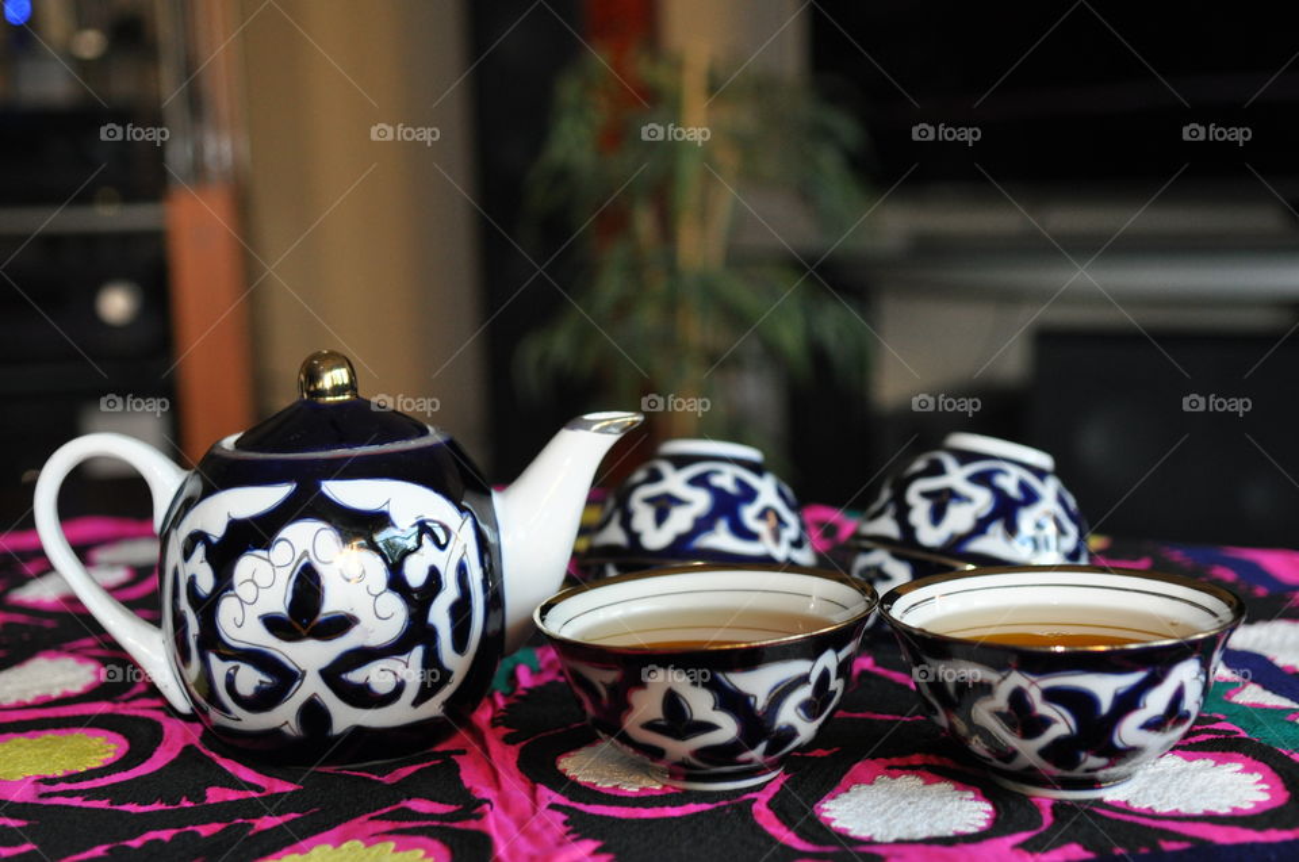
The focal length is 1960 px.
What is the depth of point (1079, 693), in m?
0.56
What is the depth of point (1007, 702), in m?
0.57
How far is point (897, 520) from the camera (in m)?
0.73
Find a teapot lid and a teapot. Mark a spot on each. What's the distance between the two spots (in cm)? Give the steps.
Teapot lid: at (329, 414), depth ≈ 65.0 cm
Teapot: at (337, 573), depth ≈ 61.2 cm
Offset in the image plane ≈ 5.1 cm
Depth offset = 65.0 − 61.2 = 3.8 cm
Distance = √(offset in the image plane² + depth offset²) = √(5.1² + 3.8²) = 6.4 cm
